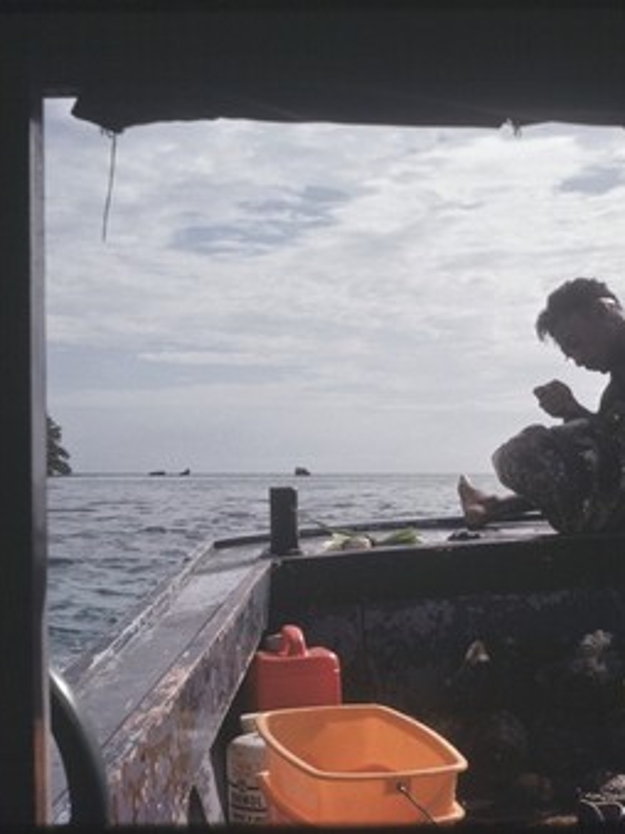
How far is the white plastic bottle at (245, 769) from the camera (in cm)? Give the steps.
Edges: (245, 713), (248, 824)
True span ≈ 38.7 cm
Span in pixels = √((248 - 245)² + (824 - 713)²) = 111 px
Focal length ≈ 960 px
Depth = focal length × true span / span in pixels = 960 × 38.7 / 111 = 334.7 cm
